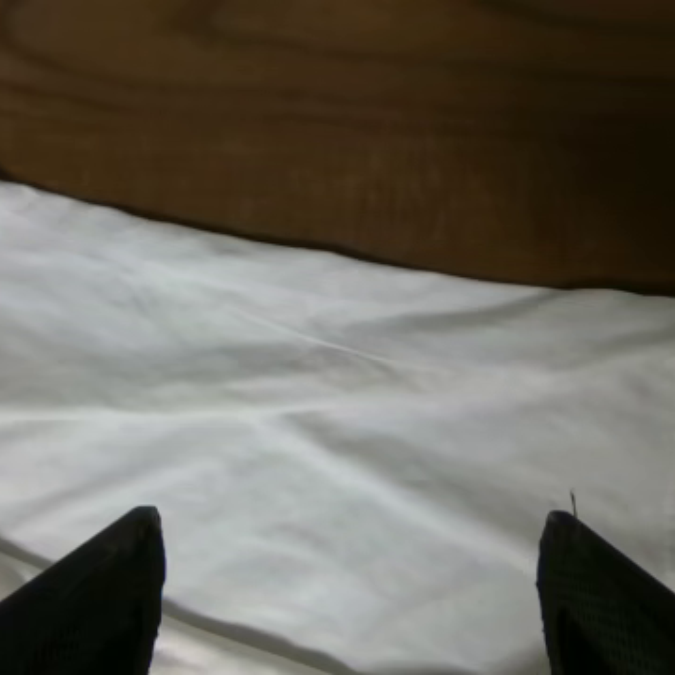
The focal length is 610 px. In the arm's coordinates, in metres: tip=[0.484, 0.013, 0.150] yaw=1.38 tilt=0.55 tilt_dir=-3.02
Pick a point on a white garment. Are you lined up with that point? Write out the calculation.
White garment: at (47, 362)
Where the gripper would land: (426, 455)
Gap right in the image ~ -0.177 m
Gap up in the image ~ 0.038 m
Image right, in the arm's axes = (cos(yaw), sin(yaw)) = (cos(1.38), sin(1.38)) = (0.190, 0.982)
Image up, in the arm's axes = (-sin(yaw), cos(yaw)) = (-0.982, 0.190)
Move = gap right * image right + gap up * image up = -0.177 * (0.190, 0.982) + 0.038 * (-0.982, 0.190) = (-0.071, -0.167) m
Target = tip + move = (0.484, 0.013) + (-0.071, -0.167) = (0.413, -0.154) m
Distance to move = sqrt((-0.071)**2 + (-0.167)**2) = 0.181 m
Lined up (within 0.02 m)? 0.181 >= 0.02, so no
